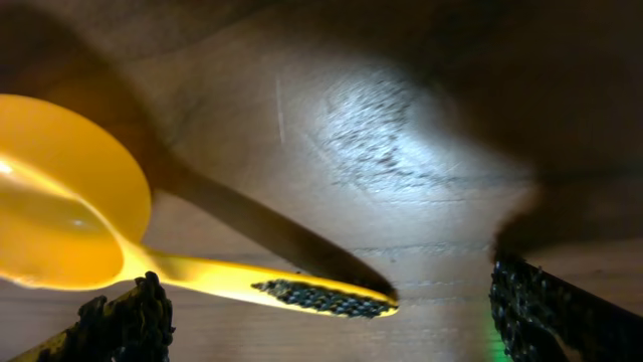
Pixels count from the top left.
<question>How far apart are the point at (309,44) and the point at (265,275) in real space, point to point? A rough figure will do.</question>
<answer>approximately 3 inches</answer>
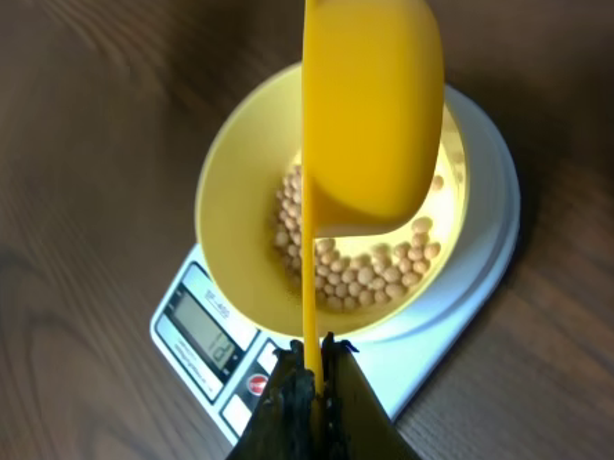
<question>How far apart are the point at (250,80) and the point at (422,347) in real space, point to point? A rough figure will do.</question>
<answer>approximately 9 inches</answer>
